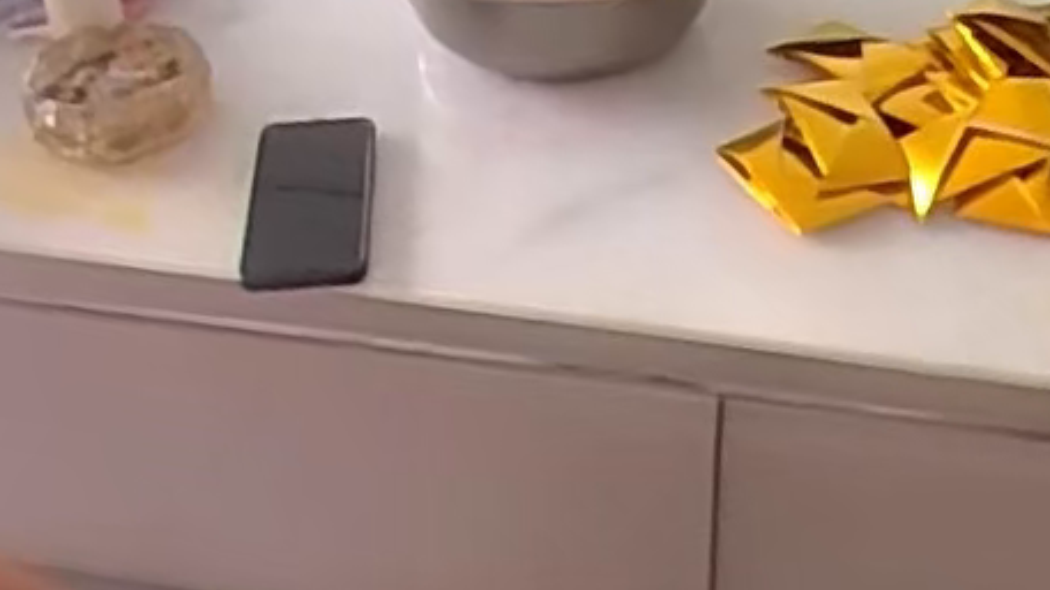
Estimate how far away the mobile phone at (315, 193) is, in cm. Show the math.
Edge pixels: (307, 120), (307, 287)
Actual size across the line of sight ≈ 10.7 cm
Size in the image = 287 − 120 = 167 px
Focal length ≈ 1460 px
Distance from the camera = focal length × actual size ÷ size in the image = 1460 × 10.7 ÷ 167 = 93.5 cm
